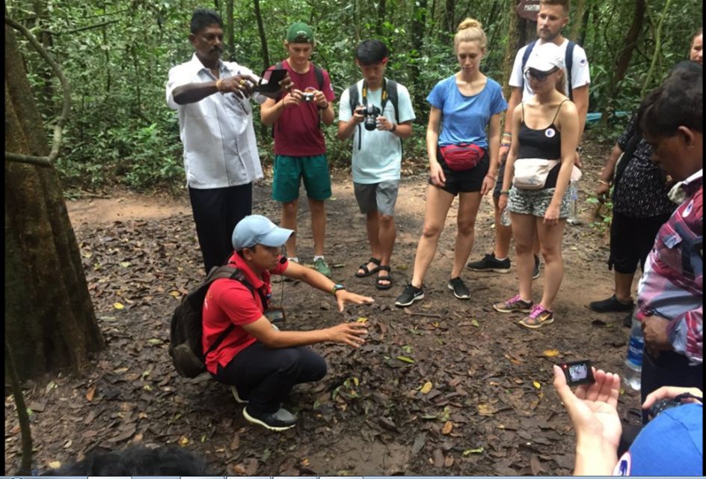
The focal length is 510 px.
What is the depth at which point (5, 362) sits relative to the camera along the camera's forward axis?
1.87 meters

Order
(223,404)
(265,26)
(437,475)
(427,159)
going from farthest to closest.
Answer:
(265,26), (427,159), (223,404), (437,475)

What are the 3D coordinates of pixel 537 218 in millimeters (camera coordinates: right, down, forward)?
(1301, -150, 3568)

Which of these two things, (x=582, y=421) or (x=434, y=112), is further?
(x=434, y=112)

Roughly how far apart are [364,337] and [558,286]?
1457mm

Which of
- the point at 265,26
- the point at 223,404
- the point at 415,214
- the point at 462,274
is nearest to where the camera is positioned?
the point at 223,404

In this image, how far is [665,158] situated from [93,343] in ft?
11.0

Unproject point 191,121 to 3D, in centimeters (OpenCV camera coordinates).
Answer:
(-111, -81, 348)

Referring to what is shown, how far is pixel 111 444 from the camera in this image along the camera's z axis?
8.94 ft

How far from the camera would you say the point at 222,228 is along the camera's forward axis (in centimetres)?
373

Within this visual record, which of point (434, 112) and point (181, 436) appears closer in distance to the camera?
point (181, 436)

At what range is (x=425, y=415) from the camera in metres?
2.90

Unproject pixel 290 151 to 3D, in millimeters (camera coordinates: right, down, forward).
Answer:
(-535, -753, 4332)

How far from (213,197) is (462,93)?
6.71 ft

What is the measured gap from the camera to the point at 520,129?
3527 millimetres

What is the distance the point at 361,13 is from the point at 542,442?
345 inches

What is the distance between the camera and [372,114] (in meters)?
4.15

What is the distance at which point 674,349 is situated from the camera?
1806 millimetres

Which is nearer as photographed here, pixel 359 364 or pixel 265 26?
pixel 359 364

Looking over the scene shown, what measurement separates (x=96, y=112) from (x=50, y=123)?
742 centimetres

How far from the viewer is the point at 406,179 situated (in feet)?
26.9

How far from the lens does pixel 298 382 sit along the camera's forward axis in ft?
9.64

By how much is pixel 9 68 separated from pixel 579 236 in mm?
5390
